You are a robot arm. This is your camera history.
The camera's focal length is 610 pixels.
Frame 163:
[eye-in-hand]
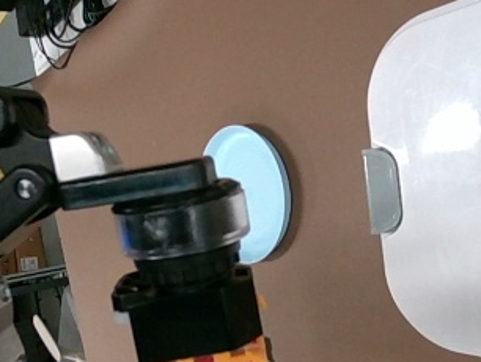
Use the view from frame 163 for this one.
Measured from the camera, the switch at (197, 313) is 15.4 cm away.
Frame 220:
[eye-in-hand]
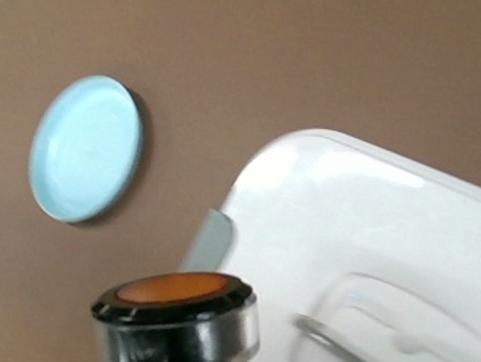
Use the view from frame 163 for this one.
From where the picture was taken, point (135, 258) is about 15.4 cm away.
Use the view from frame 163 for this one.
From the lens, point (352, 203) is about 67.9 cm away.
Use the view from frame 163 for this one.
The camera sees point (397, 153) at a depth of 44.6 cm.
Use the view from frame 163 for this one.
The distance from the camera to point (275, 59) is 75.4 cm.
